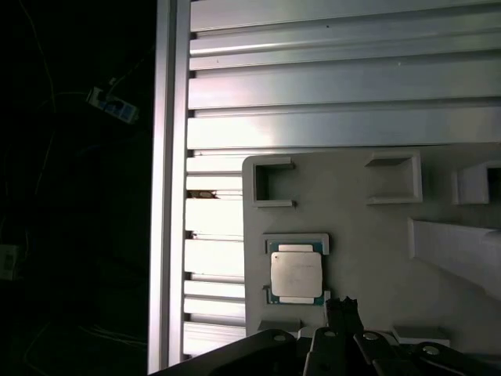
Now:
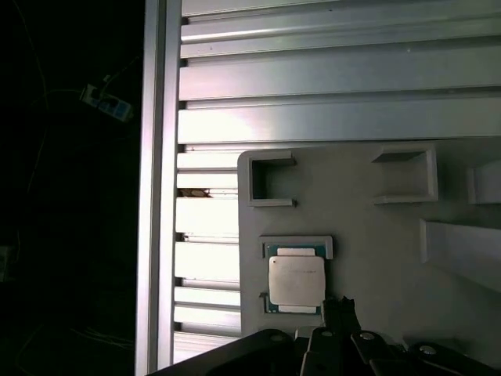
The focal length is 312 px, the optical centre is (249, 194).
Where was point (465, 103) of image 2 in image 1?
[450, 112]
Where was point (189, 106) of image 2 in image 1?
[198, 115]
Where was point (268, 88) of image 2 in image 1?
[270, 98]
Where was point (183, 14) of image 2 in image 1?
[192, 29]
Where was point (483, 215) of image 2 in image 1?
[465, 215]
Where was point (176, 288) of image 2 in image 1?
[186, 282]
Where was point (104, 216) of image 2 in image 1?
[110, 216]
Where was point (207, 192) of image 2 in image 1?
[214, 193]
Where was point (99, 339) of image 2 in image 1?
[105, 336]
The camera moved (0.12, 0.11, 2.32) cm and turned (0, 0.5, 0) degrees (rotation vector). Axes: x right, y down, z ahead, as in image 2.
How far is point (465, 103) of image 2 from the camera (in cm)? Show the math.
Same point in image 1: (450, 112)
Lens distortion: small
Without the rotation = (450, 112) rotated by (0, -0.5, 0) degrees = (446, 112)
Shift in x = 446 - 465 = -19 px
Pixels from centre = 446 - 249 = 197 px
Depth = (focal length * move right - pixels from centre * move ahead) / shift = (312 * 0.12 - 197 * 2.32) / (-19) = (37.44 - 457.04) / (-19) = -419.6 / (-19) = 22.1 cm
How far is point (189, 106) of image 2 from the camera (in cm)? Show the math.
Same point in image 1: (198, 115)
Lens distortion: small
Without the rotation = (198, 115) rotated by (0, -0.5, 0) degrees = (195, 115)
Shift in y = 115 - 106 = 9 px, too small to triangulate
Depth ≈ 27.8 cm
